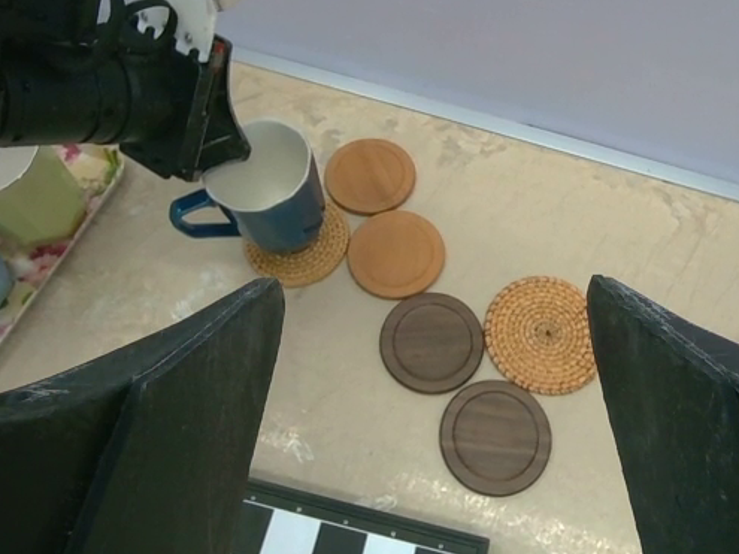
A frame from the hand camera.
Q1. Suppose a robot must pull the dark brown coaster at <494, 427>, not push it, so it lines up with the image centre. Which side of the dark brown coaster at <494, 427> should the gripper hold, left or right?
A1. left

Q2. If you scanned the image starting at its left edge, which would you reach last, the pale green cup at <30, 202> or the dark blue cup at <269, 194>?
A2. the dark blue cup

